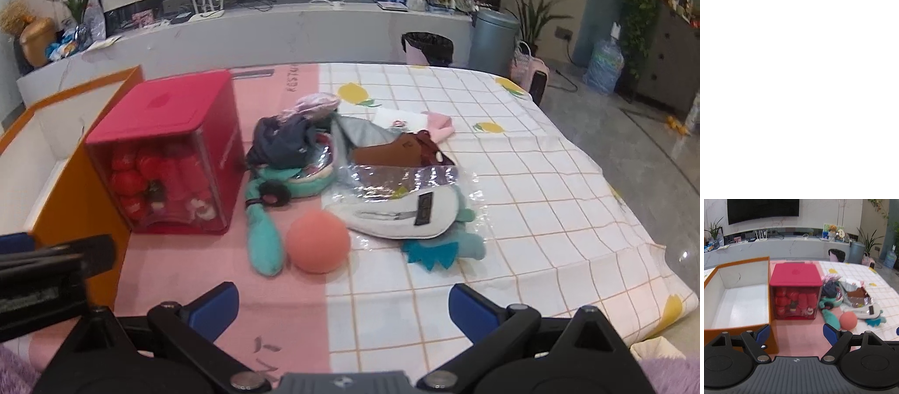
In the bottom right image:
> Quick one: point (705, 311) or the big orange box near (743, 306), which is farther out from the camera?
The big orange box near (743, 306).
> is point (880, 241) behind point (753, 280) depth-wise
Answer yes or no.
Yes.
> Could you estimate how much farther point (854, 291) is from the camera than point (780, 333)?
10.2 centimetres.
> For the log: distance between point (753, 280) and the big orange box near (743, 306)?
10.4 centimetres.
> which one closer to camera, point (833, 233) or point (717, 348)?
Point (717, 348).
